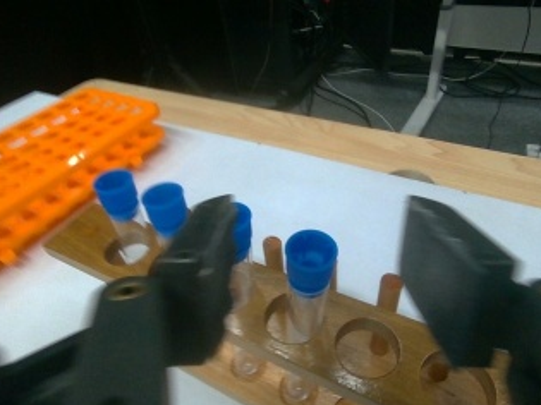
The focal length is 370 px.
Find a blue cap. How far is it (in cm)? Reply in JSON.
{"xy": [310, 247], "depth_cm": 11.9}
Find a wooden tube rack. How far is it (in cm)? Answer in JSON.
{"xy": [399, 378], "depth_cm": 12.3}
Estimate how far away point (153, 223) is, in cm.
14.6
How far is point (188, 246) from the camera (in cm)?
7.8
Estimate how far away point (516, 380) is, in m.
0.066
